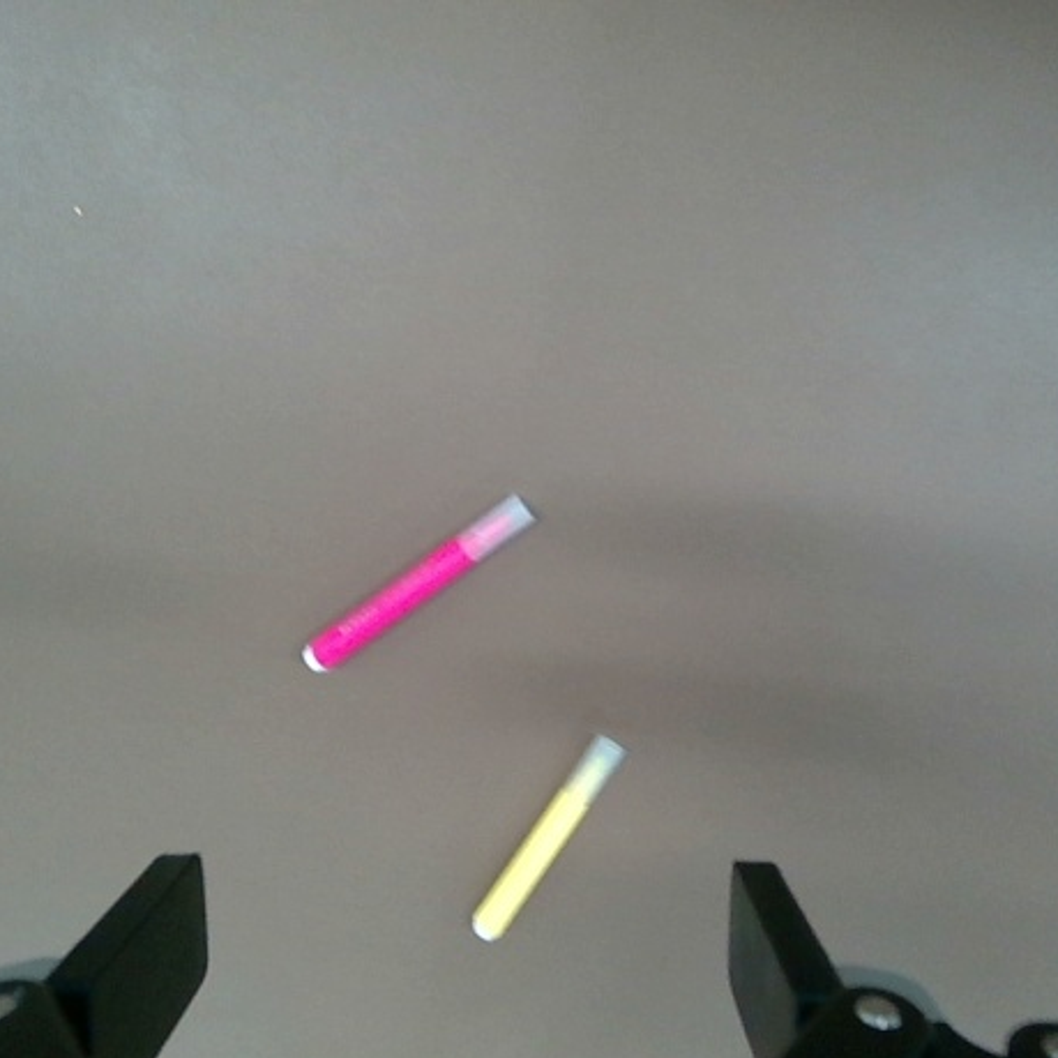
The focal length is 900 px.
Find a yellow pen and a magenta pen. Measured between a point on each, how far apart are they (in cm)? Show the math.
Yellow pen: pixel (545, 835), depth ≈ 47.8 cm
Magenta pen: pixel (418, 586), depth ≈ 43.6 cm
Difference across the image ≈ 14.8 cm
Depth difference = 47.8 - 43.6 = 4.2 cm
Total distance = sqrt(difference across the image^2 + depth difference^2) = sqrt(14.8^2 + 4.2^2) = 15.4 cm
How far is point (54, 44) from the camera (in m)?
0.379
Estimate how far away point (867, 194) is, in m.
0.406
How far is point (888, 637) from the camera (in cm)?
46.0
